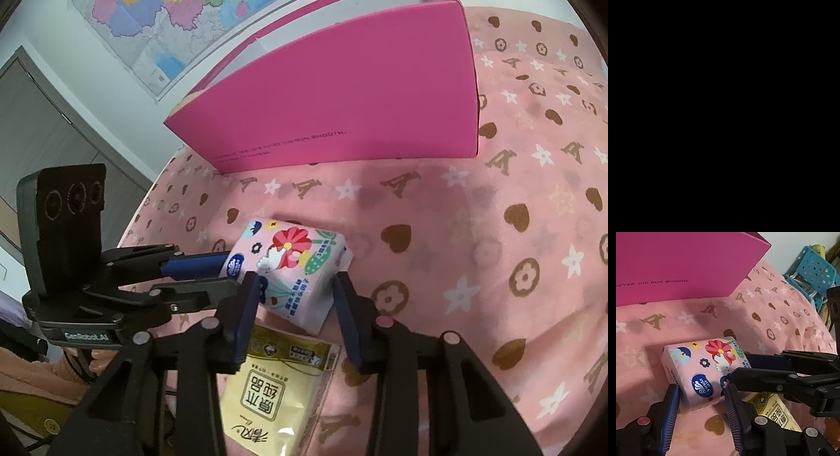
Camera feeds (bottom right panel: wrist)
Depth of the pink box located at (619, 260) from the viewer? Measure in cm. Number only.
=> 10.2
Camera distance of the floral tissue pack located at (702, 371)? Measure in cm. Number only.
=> 12.7
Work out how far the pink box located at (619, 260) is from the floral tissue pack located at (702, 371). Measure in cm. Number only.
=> 11.1
